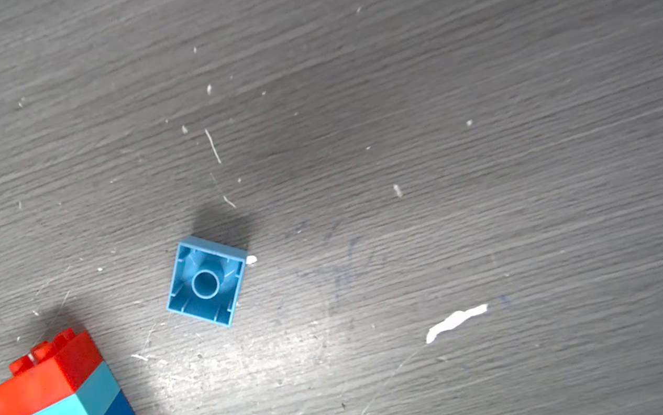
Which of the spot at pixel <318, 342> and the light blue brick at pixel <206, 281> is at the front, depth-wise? light blue brick at pixel <206, 281>
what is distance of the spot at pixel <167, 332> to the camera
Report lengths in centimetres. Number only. 17
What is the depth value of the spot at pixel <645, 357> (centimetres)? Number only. 22
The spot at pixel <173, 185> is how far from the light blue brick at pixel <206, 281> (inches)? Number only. 2
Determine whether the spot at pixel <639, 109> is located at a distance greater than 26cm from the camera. No.
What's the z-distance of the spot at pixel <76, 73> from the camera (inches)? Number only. 6
